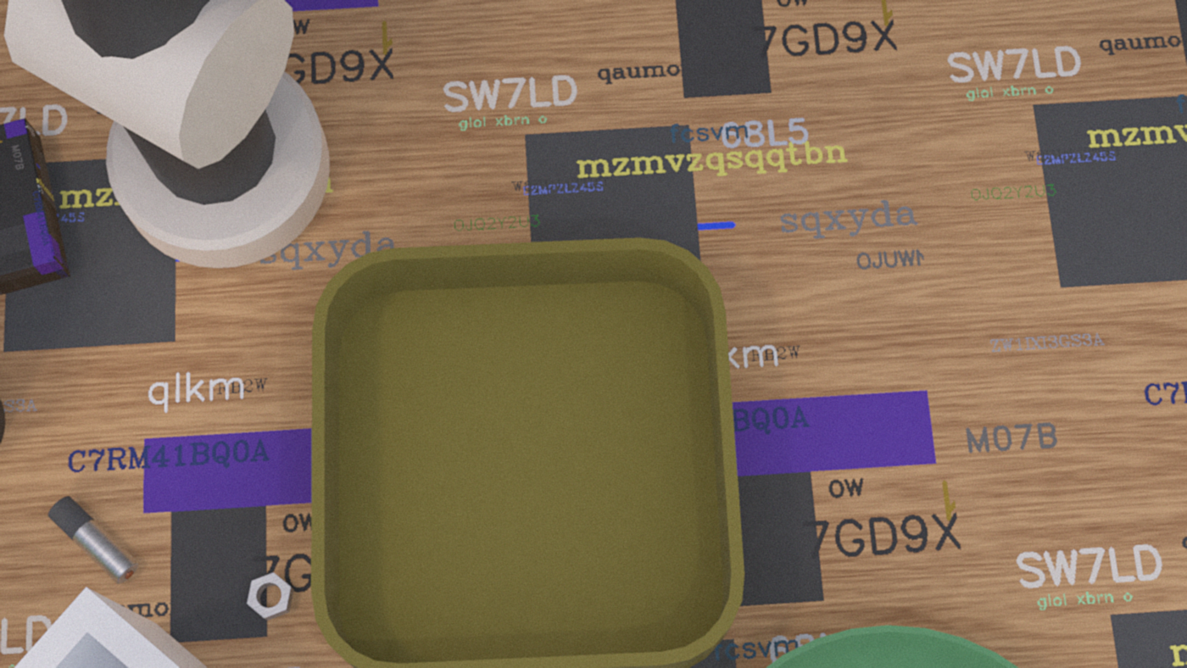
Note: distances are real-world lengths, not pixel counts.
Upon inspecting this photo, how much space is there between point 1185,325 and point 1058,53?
163mm

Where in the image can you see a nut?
(259,589)

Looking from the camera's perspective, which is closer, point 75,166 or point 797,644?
point 797,644

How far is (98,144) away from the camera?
0.905 meters

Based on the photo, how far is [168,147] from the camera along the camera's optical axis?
0.729 m

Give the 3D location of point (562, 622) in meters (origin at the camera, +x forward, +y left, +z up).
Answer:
(0.829, 0.015, -0.141)

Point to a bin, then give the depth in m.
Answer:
[524, 458], 0.853 m

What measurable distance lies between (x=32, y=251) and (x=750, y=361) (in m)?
0.369

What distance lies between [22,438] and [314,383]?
16.4 centimetres

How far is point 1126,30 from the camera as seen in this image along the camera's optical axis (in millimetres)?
926

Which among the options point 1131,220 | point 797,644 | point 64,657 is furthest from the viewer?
point 1131,220

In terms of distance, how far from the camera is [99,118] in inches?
35.80

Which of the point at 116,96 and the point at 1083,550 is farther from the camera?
the point at 1083,550

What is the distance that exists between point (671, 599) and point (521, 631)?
75 mm

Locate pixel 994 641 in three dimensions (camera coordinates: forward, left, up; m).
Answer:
(0.830, -0.196, -0.150)

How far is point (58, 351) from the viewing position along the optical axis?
2.859 feet

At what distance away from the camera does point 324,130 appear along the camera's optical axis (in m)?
0.907

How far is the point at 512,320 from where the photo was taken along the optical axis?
874 millimetres

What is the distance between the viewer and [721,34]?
924mm
